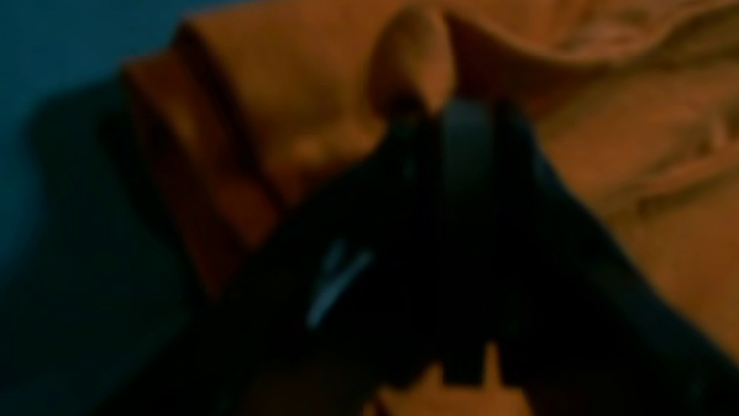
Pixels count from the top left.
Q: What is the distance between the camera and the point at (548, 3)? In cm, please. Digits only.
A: 16.4
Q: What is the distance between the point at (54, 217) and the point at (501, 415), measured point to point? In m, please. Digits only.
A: 0.104
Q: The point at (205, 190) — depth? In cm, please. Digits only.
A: 12.5
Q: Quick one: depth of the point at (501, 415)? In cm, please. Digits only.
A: 15.9
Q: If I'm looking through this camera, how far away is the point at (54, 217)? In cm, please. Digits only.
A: 12.3
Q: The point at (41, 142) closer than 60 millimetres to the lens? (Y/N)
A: N
